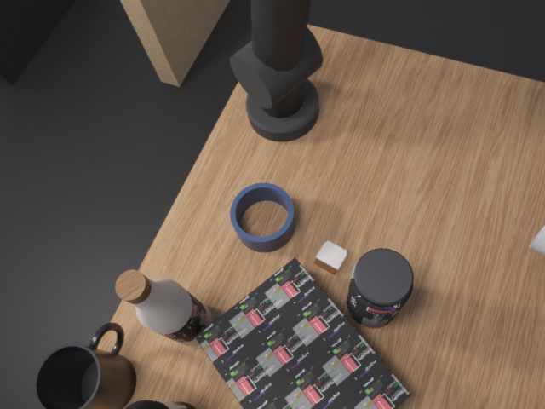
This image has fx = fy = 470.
foreground pick, the mug at pixel (79, 376) vs the jar at pixel (379, 287):
the jar
the point at (304, 229) camera depth:
70.4 cm
Distance (the box at pixel (297, 350), the mug at pixel (79, 376)):
30.2 cm
depth to the point at (284, 138):
75.2 cm
lens-to-box at pixel (297, 350) distance:
57.9 cm
camera range to the bottle at pixel (164, 307):
50.4 cm
estimated depth of the point at (125, 378):
60.8 cm
